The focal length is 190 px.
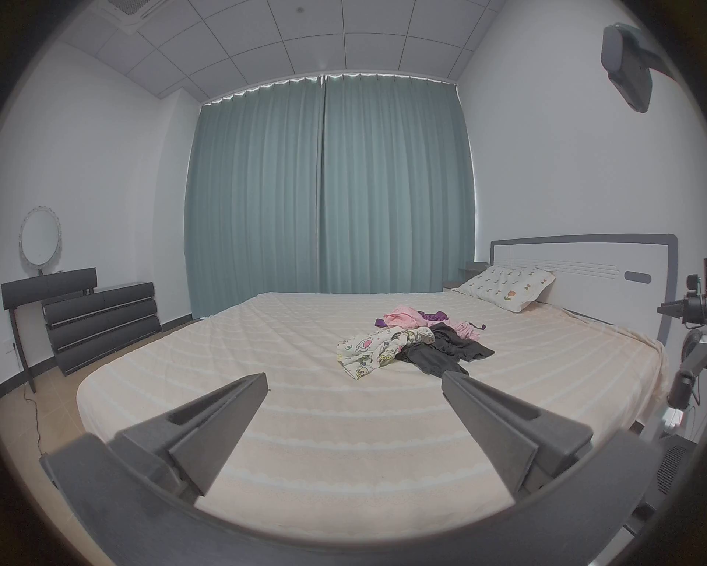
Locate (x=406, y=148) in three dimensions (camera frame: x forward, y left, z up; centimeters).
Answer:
(167.5, -55.4, 138.0)

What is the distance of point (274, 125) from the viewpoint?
5.351ft

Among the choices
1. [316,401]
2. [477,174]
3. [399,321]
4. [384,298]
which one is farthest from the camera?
[477,174]

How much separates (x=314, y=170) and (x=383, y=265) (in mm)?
1170

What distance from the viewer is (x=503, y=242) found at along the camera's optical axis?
130.6 centimetres

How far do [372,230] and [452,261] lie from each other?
91.5 centimetres

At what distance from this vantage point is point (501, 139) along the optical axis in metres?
1.130

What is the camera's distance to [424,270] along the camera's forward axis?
1854 mm

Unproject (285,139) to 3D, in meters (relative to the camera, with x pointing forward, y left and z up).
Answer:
(1.661, 0.713, 1.511)

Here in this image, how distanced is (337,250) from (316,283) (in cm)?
37.7

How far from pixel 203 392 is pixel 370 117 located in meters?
2.444

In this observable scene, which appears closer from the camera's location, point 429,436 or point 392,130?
point 429,436

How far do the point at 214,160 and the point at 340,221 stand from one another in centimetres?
170.8

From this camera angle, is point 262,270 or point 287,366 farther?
point 262,270

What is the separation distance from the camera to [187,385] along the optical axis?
1.115ft

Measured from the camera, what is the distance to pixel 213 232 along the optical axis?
1.806 meters

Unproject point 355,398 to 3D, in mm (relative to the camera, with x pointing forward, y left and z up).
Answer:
(376, -7, -249)

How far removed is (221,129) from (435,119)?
2.499m

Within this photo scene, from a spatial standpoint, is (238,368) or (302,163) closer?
(238,368)

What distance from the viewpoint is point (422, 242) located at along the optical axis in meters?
1.814

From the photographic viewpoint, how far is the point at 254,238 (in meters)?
1.817

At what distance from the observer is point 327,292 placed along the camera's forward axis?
1881 mm

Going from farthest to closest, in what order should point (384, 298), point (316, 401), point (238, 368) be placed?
point (384, 298) > point (238, 368) > point (316, 401)
